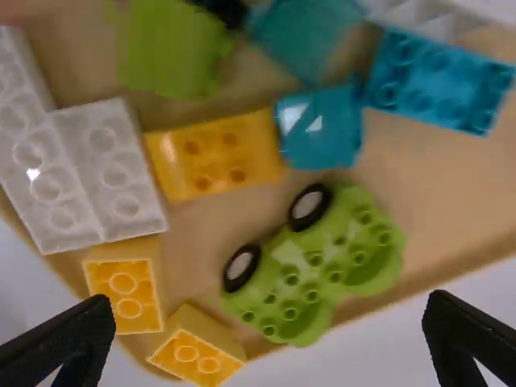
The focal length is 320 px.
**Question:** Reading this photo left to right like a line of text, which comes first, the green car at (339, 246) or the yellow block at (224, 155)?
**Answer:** the yellow block

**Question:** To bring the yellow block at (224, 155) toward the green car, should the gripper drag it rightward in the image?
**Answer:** yes

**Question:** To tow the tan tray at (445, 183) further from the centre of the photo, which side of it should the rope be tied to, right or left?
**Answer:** right

